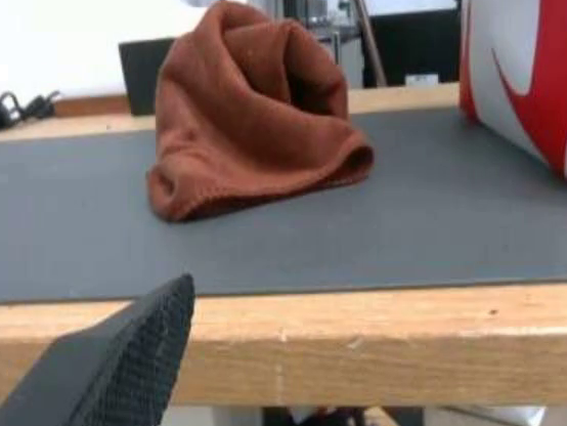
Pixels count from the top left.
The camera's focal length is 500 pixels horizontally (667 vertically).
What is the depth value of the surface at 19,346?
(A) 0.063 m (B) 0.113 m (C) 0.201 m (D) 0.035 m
C
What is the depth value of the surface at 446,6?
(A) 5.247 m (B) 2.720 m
B
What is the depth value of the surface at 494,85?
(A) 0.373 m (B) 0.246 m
A
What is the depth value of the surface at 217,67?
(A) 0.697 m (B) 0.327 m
B
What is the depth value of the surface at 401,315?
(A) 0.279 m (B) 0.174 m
B
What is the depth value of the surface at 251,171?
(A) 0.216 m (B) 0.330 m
B
